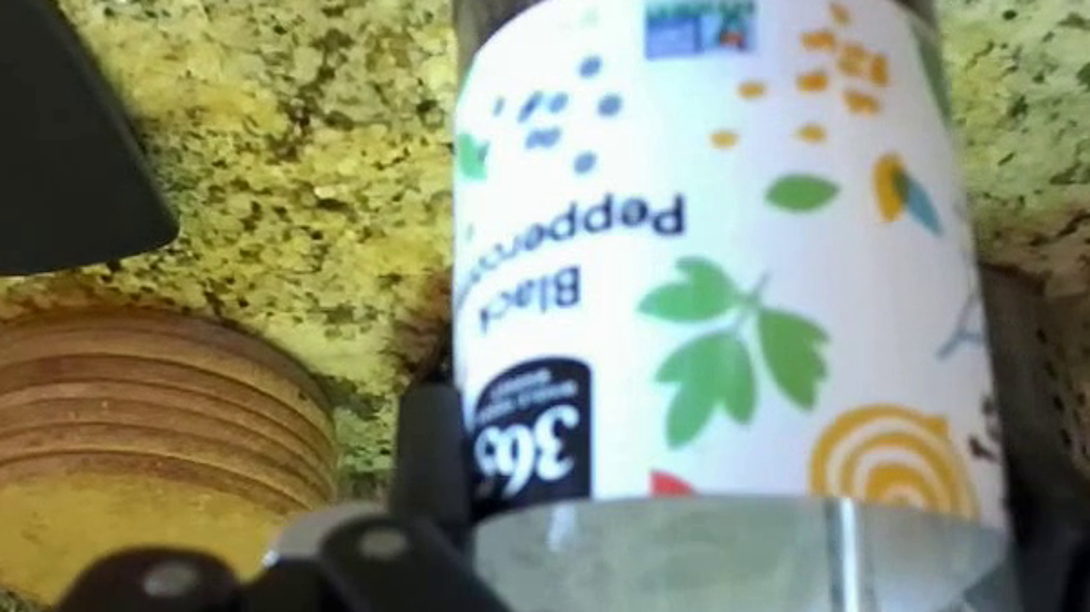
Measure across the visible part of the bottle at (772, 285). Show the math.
Physical size ≈ 5.9 cm
Endpoints: (455, 323), (975, 261)
Size in pixels = √((975 − 455)² + (323 − 261)²) = 524 px
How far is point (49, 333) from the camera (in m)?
0.576
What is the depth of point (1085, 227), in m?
0.515
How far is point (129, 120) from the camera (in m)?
0.485
